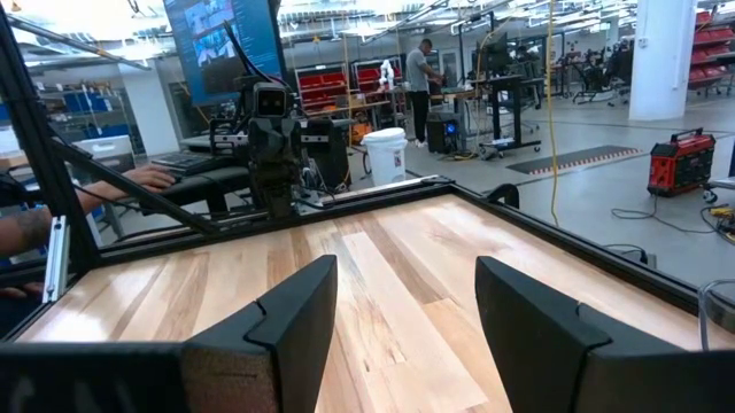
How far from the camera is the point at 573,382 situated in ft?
0.206

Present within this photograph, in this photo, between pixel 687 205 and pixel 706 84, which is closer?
pixel 687 205

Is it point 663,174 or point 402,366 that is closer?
point 402,366

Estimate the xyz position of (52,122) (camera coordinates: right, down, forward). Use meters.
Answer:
(-0.539, -0.145, 0.621)

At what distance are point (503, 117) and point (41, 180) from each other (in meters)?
4.917

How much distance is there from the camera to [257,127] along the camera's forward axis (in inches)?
21.08

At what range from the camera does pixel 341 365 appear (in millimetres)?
336

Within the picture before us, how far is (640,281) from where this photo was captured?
392mm

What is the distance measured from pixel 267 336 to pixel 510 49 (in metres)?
5.424

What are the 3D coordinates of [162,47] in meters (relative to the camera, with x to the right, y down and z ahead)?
(-2.292, -1.756, 4.030)

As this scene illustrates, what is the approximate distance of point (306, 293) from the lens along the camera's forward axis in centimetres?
8.0

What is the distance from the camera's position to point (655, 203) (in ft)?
8.625

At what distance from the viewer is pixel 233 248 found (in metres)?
0.623

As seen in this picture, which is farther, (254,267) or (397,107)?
(397,107)

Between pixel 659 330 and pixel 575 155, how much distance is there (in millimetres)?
4007

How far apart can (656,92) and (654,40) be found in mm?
564

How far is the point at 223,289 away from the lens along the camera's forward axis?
493mm
